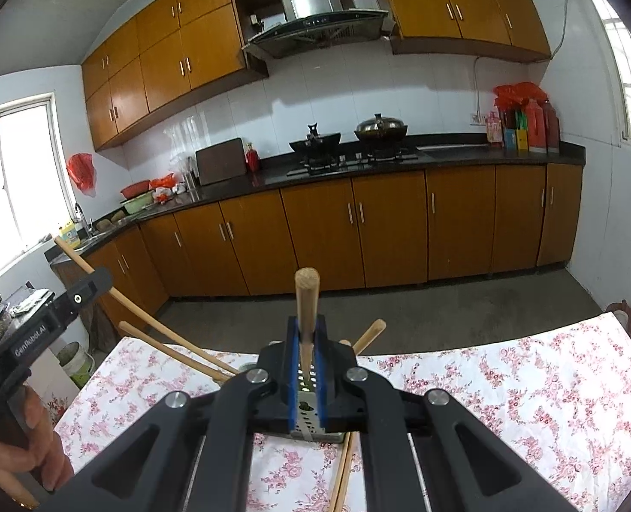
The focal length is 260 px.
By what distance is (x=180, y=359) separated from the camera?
22.1 cm

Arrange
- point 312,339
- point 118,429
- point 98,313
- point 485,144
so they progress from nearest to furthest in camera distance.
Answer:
point 312,339
point 118,429
point 98,313
point 485,144

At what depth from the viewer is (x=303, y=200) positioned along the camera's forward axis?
1.358 m

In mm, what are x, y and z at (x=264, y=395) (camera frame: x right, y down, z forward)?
(-16, 44, 74)

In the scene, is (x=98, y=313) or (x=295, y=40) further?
(x=98, y=313)

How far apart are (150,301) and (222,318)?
0.607 meters

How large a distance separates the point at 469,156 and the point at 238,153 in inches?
60.64

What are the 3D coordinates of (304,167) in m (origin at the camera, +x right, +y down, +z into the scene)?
(-0.061, -0.527, 1.511)

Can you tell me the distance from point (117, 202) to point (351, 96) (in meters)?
2.193

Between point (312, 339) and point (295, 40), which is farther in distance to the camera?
point (295, 40)

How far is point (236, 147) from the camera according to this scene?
1777mm

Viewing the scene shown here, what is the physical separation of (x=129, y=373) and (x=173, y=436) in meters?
0.575

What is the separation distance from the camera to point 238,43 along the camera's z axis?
1.130 m

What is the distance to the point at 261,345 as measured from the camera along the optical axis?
1.368 m

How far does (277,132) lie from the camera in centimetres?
172.6

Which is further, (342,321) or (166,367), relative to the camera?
(342,321)

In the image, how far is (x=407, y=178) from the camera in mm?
1216

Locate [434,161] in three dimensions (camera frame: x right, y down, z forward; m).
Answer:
(0.590, -0.465, 1.147)

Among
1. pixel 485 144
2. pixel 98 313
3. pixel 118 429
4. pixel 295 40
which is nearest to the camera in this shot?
pixel 118 429

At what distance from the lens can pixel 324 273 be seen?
154.6cm

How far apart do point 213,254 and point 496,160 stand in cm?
175.8

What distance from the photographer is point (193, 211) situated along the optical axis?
58.26 inches

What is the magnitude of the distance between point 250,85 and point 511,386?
2.090m
